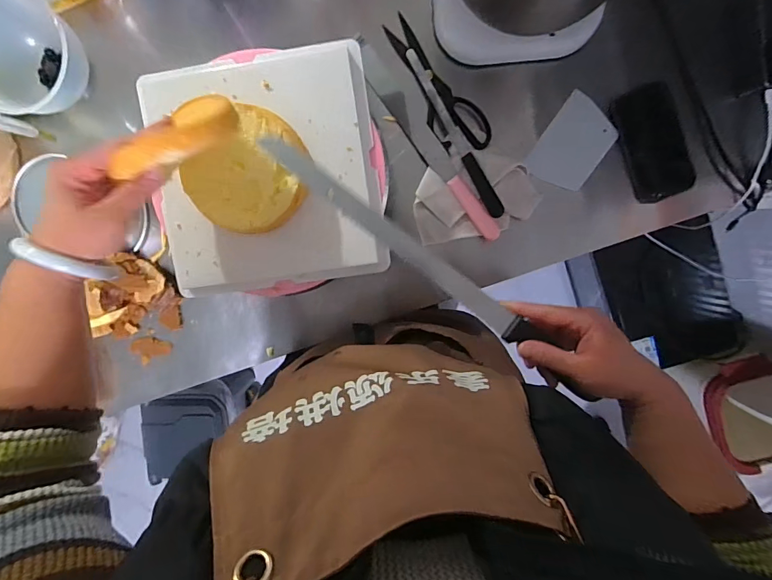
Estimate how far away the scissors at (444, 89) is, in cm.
60.3
